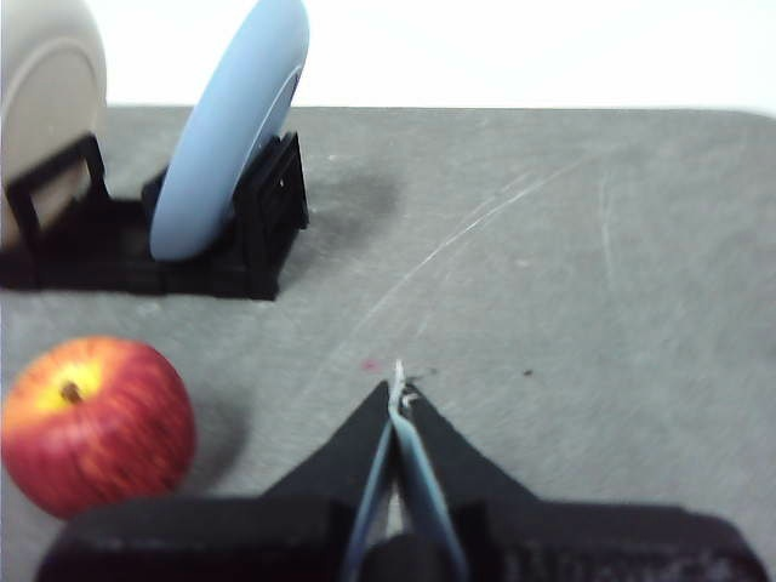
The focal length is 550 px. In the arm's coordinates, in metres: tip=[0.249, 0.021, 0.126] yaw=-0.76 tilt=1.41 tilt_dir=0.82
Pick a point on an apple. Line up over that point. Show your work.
Apple: pixel (98, 417)
Where the gripper would land: below the picture
Gap right in the picture ≈ -0.112 m
Gap up in the picture ≈ 0.050 m
Picture right, in the arm's axes = (cos(yaw), sin(yaw)) = (cos(-0.76), sin(-0.76)) = (0.725, -0.689)
Picture up, in the arm's axes = (-sin(yaw), cos(yaw)) = (0.689, 0.725)
Move = gap right × picture right + gap up × picture up = -0.112 × (0.725, -0.689) + 0.050 × (0.689, 0.725) = (-0.047, 0.113) m
Goal = tip + move = (0.249, 0.021) + (-0.047, 0.113) = (0.202, 0.134) m
Distance to move = √((-0.047)² + 0.113²) = 0.122 m
Already lined up (within 0.02 m)? 0.122 ≥ 0.02, so no
